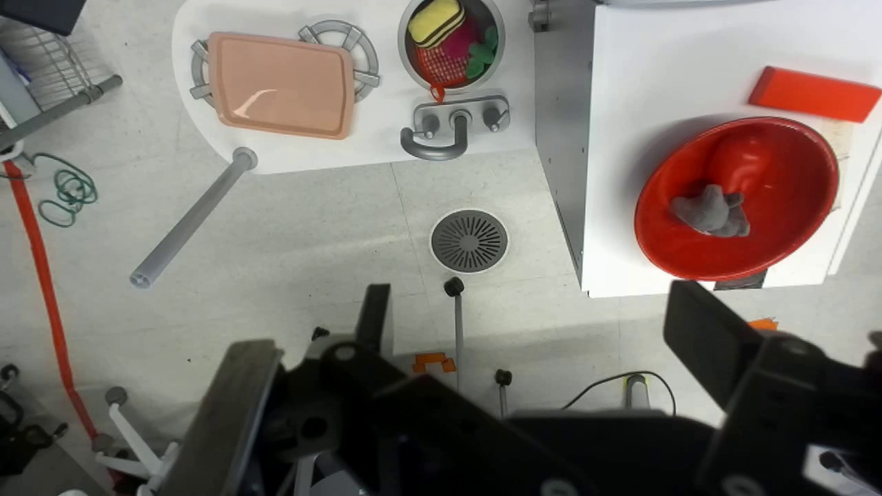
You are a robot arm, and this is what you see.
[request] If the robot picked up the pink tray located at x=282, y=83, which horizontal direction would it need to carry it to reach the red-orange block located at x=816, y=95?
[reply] right
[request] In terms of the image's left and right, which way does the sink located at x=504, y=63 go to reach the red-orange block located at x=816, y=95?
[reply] right
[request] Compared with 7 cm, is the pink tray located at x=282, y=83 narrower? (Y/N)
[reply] N
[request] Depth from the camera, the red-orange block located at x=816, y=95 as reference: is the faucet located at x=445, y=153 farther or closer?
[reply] farther
